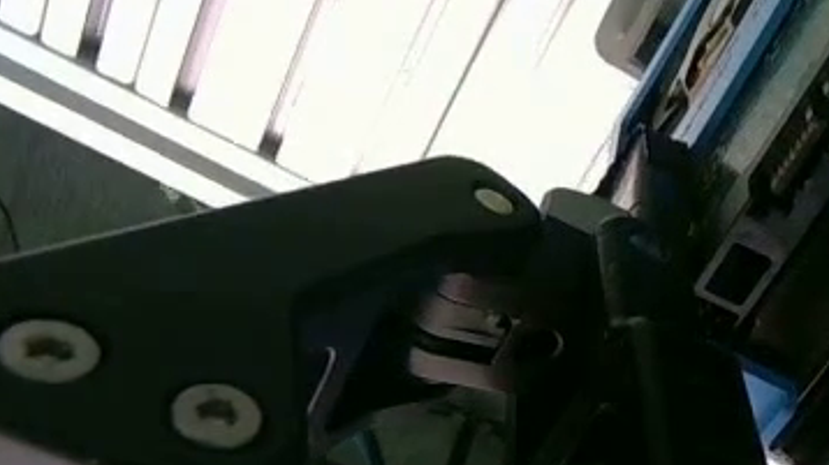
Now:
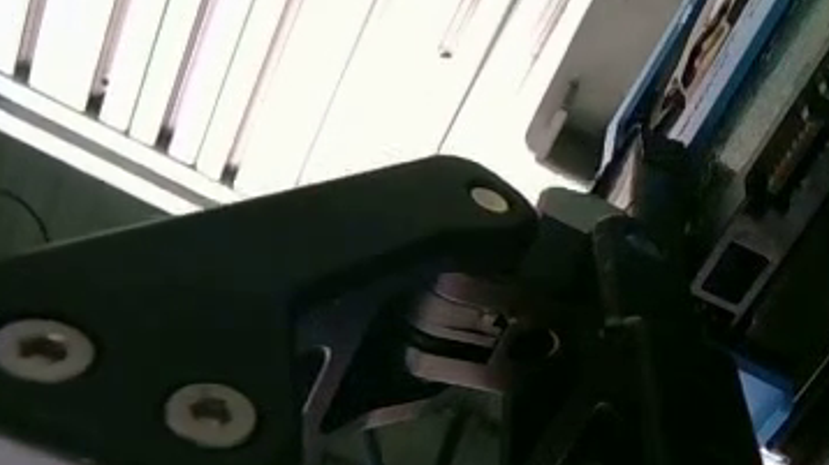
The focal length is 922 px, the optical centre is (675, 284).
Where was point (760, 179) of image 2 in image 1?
moved
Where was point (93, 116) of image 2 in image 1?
out of view
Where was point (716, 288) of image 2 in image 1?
moved
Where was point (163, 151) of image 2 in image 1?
[90, 66]
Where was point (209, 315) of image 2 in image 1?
on the gripper
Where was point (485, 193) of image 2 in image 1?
on the gripper
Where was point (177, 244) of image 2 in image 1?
on the gripper
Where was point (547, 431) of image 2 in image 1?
on the gripper
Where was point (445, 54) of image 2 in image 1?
out of view
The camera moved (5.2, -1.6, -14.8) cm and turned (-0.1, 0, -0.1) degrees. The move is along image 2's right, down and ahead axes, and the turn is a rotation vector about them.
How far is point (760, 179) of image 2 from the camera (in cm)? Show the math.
In image 1: it moved, so can't triangulate
Depth ≈ 12.7 cm
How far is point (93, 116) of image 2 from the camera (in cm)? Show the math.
In image 1: out of view, so can't triangulate
Depth ≈ 52.1 cm
